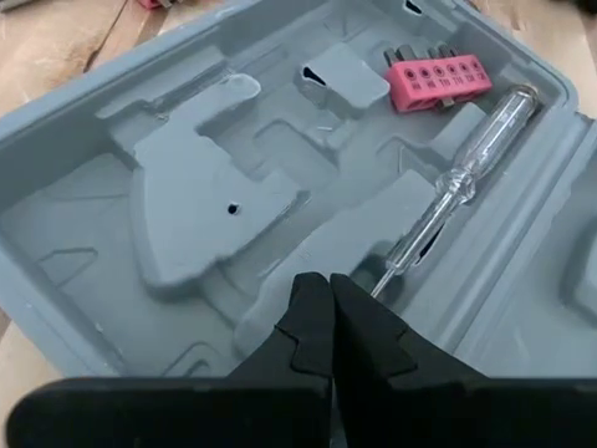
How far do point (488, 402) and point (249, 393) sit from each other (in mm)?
22

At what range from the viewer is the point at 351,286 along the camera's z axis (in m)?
0.097

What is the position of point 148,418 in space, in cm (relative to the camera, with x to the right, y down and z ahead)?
(-1.3, 1.7, 3.5)

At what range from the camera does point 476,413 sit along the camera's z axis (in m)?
0.038

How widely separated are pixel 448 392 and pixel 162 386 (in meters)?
0.030

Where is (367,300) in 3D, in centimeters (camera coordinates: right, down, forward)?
(1.5, 1.7, 8.8)

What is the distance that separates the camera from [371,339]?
0.071 meters

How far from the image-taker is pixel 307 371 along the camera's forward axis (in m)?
0.059

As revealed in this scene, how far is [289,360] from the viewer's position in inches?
2.45

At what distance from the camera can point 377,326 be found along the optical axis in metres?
0.075

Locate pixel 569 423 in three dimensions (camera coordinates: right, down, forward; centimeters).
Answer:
(2.4, 1.8, 3.6)

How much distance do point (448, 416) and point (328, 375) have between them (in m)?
0.020

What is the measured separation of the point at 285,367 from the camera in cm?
6.0

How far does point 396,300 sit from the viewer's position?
11.2 cm

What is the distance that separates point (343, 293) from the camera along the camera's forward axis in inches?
3.65
